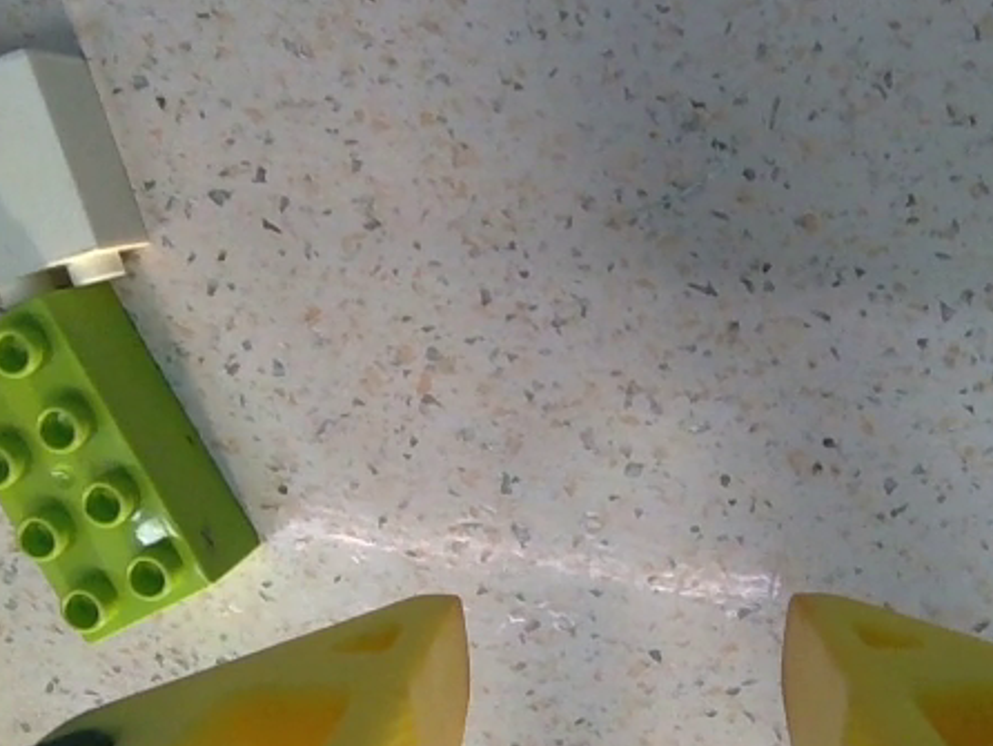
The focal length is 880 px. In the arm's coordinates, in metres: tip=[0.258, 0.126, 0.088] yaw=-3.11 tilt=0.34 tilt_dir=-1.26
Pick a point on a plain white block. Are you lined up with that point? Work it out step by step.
Plain white block: pixel (7, 141)
Spot straight below the gripper: (661, 442)
Offset right in the image: about -0.118 m
Offset up in the image: about 0.060 m
Image right, in the arm's axes = (cos(yaw), sin(yaw)) = (cos(-3.11), sin(-3.11)) = (-1.000, -0.032)
Image up, in the arm's axes = (-sin(yaw), cos(yaw)) = (0.032, -1.000)
Move = offset right * image right + offset up * image up = -0.118 * (-1.000, -0.032) + 0.060 * (0.032, -1.000) = (0.120, -0.056) m
Target = tip + move = (0.258, 0.126) + (0.120, -0.056) = (0.378, 0.070) m
Length of the move = sqrt(0.120^2 + (-0.056)^2) = 0.132 m
Lined up (within 0.02 m)? 0.132 >= 0.02, so no
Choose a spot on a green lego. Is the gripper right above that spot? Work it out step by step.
Green lego: pixel (76, 430)
Spot straight below the gripper: (661, 442)
Offset right in the image: about -0.105 m
Offset up in the image: about 0.006 m
Image right, in the arm's axes = (cos(yaw), sin(yaw)) = (cos(-3.11), sin(-3.11)) = (-1.000, -0.032)
Image up, in the arm's axes = (-sin(yaw), cos(yaw)) = (0.032, -1.000)
Move = offset right * image right + offset up * image up = -0.105 * (-1.000, -0.032) + 0.006 * (0.032, -1.000) = (0.105, -0.003) m
Target = tip + move = (0.258, 0.126) + (0.105, -0.003) = (0.363, 0.123) m
Length of the move = sqrt(0.105^2 + (-0.003)^2) = 0.105 m
Lined up (within 0.02 m)? 0.105 >= 0.02, so no
